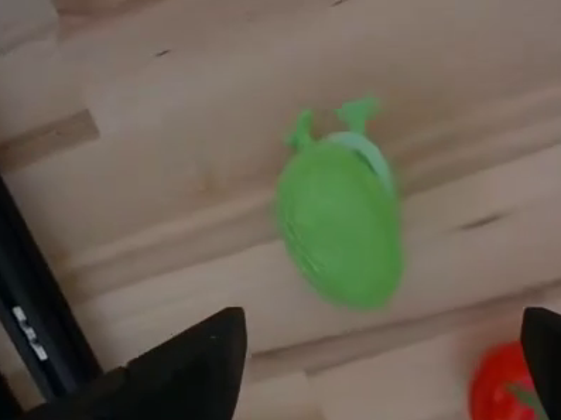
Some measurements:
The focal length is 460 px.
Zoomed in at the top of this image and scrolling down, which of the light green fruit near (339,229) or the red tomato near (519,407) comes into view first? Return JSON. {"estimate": "the light green fruit"}
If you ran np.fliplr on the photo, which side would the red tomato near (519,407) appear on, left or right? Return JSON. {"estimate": "left"}
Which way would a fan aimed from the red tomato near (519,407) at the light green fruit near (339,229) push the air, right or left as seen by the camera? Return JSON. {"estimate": "left"}
